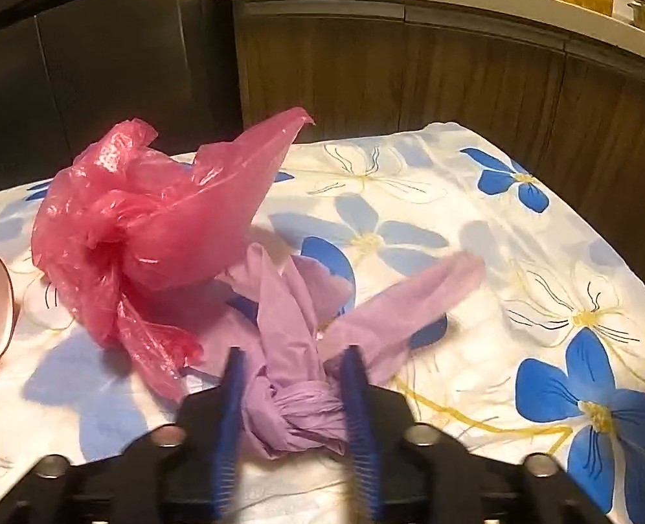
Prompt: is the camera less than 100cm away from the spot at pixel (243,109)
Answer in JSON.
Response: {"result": true}

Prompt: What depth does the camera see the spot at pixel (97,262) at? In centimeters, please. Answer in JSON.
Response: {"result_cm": 12}

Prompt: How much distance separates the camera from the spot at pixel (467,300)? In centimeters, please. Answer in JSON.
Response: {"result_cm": 18}

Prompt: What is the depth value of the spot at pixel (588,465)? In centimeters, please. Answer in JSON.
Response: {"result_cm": 11}

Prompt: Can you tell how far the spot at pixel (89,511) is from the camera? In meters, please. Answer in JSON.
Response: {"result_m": 0.06}

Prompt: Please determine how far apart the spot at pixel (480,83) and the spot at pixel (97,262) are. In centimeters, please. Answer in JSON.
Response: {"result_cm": 70}

